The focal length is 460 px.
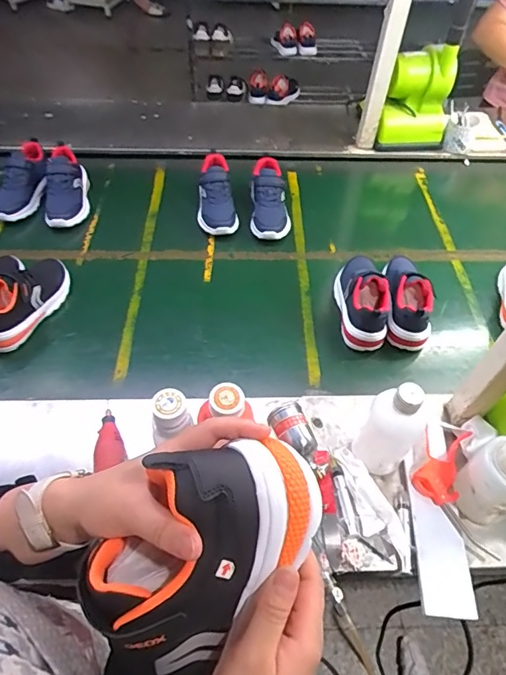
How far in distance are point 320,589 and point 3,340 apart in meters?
0.728

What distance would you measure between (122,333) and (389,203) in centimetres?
99.1

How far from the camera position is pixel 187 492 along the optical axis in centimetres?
25.7

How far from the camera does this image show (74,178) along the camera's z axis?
1009 millimetres

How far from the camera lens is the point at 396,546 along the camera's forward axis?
0.602m

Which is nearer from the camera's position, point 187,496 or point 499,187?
point 187,496

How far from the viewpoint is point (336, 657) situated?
3.858 ft

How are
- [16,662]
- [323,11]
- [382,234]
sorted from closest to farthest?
[16,662] → [382,234] → [323,11]

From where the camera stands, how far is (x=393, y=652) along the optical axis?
1158mm

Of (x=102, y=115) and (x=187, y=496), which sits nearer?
(x=187, y=496)

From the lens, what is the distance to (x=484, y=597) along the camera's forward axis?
125.9 centimetres

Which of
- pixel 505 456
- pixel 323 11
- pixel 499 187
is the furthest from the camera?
pixel 323 11

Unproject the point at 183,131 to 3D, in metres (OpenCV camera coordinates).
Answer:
(-0.199, -0.592, 1.309)

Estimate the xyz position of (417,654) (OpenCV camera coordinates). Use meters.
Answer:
(0.418, 0.804, 1.157)

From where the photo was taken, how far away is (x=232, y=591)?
274 millimetres

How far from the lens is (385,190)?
1398 mm

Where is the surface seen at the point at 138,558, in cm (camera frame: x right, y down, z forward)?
(-7.3, 14.0, 28.9)

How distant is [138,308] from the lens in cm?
90.0

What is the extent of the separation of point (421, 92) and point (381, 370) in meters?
0.802

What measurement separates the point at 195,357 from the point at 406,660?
0.959m

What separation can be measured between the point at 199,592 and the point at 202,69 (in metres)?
2.089

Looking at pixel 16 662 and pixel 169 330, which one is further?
pixel 169 330

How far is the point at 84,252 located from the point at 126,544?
0.799 metres
